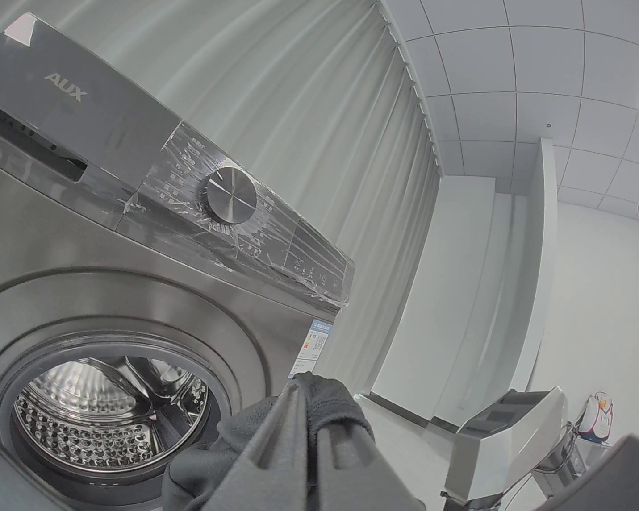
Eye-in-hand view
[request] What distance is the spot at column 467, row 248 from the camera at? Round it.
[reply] 90 inches.
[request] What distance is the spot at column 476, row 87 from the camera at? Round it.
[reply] 59 inches.
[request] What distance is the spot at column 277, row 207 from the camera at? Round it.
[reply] 11 inches.
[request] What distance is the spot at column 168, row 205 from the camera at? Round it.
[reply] 7 inches.
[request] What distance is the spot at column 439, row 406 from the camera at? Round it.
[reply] 75 inches.
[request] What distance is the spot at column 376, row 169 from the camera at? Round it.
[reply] 57 inches.
